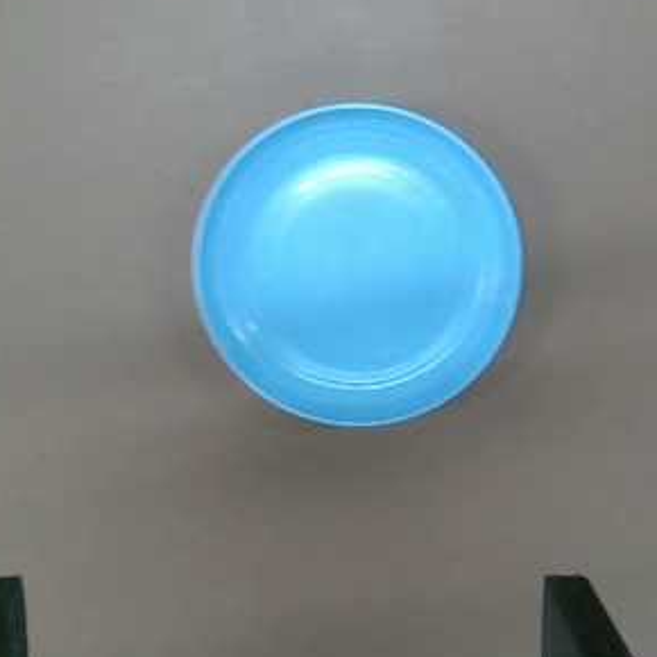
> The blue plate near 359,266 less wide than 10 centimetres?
no
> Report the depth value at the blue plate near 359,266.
Depth: 550 millimetres.
